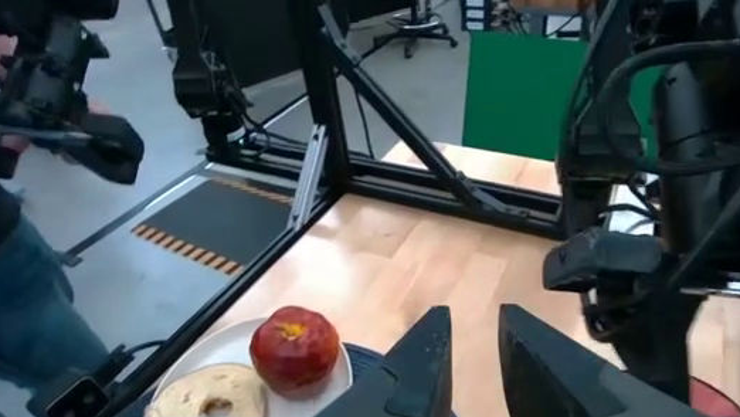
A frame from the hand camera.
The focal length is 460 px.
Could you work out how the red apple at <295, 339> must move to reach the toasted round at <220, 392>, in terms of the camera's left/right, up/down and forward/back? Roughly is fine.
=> Left 3 inches, down 2 inches, forward 2 inches.
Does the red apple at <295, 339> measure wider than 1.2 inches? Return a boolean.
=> True
